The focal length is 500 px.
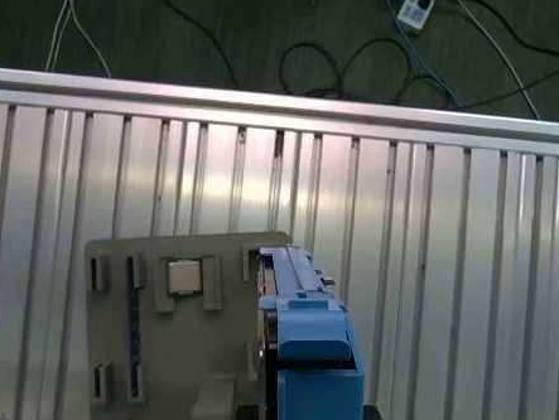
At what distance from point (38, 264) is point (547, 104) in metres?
1.420

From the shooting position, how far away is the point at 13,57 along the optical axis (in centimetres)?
137.7

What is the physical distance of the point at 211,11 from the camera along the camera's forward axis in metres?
1.404

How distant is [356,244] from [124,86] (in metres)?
0.293

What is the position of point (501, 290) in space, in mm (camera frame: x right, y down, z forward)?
(234, 85, 526)

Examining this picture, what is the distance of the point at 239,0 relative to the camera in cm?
141.1

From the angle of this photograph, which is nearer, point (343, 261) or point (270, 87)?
point (343, 261)

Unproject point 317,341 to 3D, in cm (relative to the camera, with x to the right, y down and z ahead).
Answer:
(0.9, 3.0, 11.3)

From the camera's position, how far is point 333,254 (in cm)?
52.2

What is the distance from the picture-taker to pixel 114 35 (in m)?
1.390

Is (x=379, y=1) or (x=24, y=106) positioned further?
(x=379, y=1)

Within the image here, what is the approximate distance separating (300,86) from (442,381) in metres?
1.031

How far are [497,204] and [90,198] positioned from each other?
429 millimetres

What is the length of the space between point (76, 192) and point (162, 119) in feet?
0.383

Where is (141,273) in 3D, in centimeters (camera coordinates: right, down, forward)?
(-13.7, 6.3, 49.6)

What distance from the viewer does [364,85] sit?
1.410 metres

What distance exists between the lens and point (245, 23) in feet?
4.611

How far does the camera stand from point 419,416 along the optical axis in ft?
1.670

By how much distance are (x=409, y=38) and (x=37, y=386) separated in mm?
1297

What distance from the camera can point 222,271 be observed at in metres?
0.505
